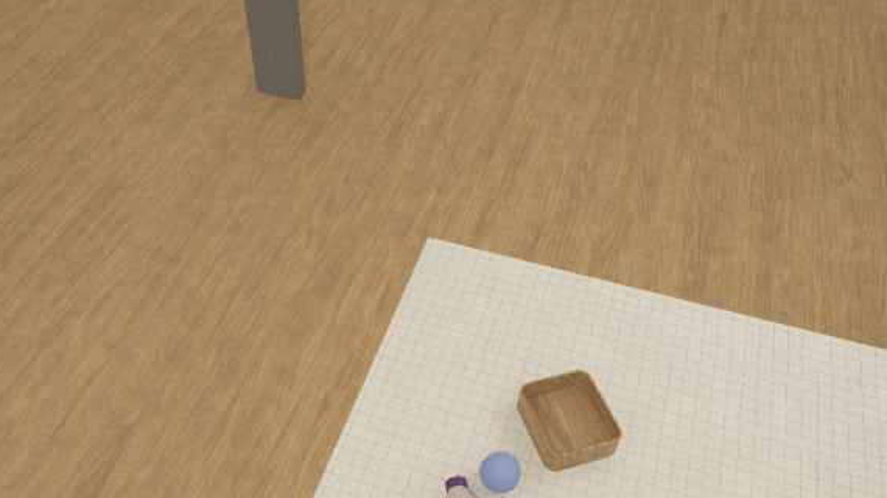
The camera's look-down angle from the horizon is 46°.
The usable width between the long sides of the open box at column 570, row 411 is 10.7 cm.
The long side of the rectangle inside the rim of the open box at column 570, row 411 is 12.2 cm.
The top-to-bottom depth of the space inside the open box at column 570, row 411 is 4.0 cm.
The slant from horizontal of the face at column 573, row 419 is 0°.
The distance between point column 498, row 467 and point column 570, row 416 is 17.7 cm.
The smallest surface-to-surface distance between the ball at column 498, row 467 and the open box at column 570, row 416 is 4.6 cm.
